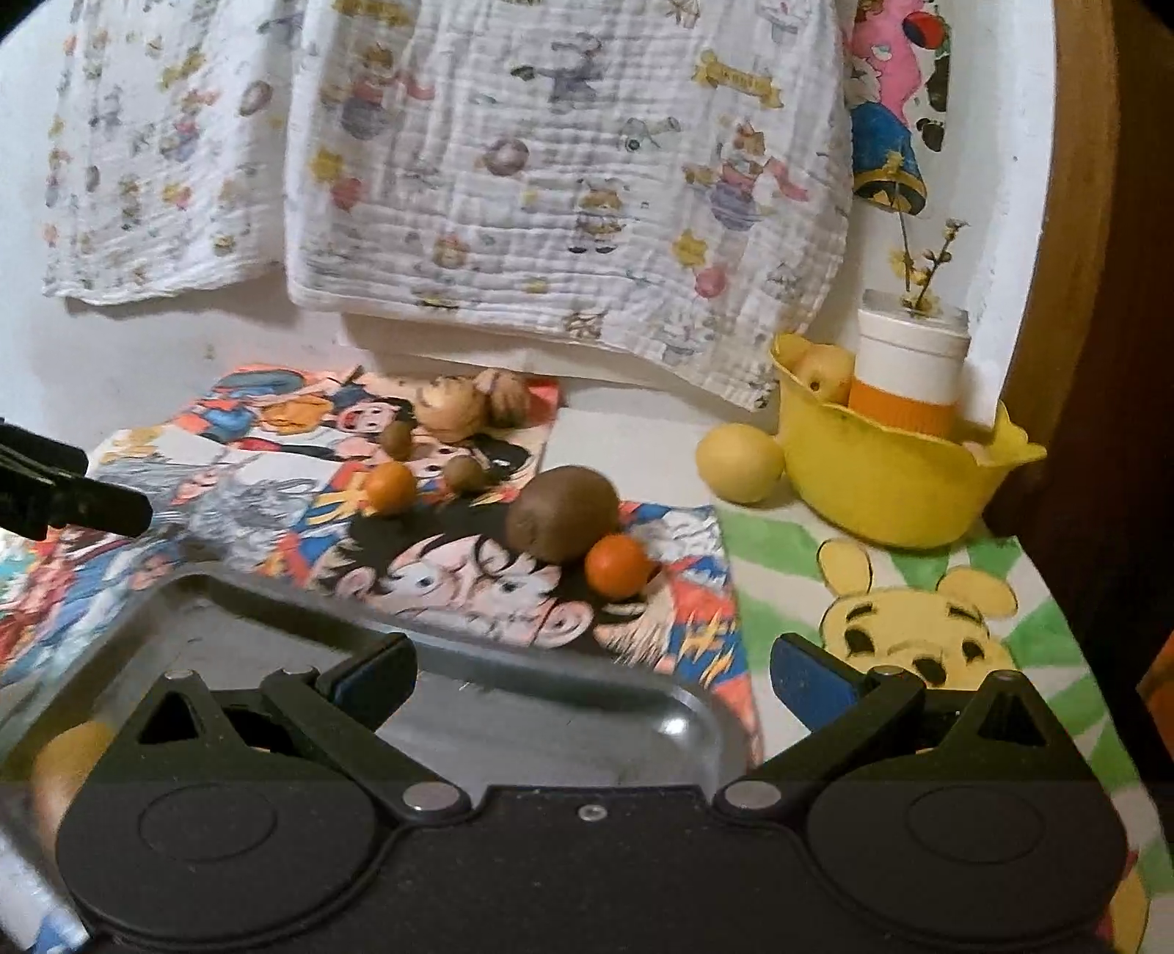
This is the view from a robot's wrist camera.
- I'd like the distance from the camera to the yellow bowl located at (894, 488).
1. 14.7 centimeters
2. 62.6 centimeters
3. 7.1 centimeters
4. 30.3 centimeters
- 4
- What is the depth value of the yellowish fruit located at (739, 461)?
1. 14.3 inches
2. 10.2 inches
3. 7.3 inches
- 1
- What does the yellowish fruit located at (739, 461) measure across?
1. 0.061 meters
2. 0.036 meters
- 1
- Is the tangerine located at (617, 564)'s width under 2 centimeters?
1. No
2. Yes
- 1
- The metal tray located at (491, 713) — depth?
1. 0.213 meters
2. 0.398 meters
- 1
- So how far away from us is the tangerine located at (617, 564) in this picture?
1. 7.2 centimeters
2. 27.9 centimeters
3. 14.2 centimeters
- 2
